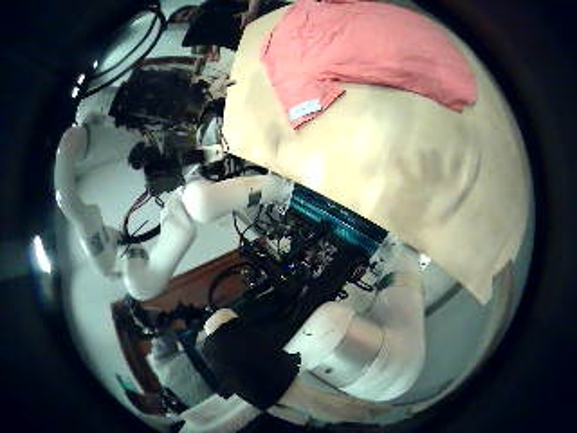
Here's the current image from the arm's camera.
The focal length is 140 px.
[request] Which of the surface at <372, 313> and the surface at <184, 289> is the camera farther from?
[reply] the surface at <184, 289>
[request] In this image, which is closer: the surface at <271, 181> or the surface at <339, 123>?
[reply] the surface at <339, 123>
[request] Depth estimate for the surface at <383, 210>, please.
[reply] 25.5 cm
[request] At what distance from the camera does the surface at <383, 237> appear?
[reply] 30.7 cm
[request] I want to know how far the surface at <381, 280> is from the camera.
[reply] 21.0 cm
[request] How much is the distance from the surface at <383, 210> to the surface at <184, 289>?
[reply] 167.4 cm
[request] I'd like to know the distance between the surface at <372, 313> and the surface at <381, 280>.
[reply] 7.3 cm
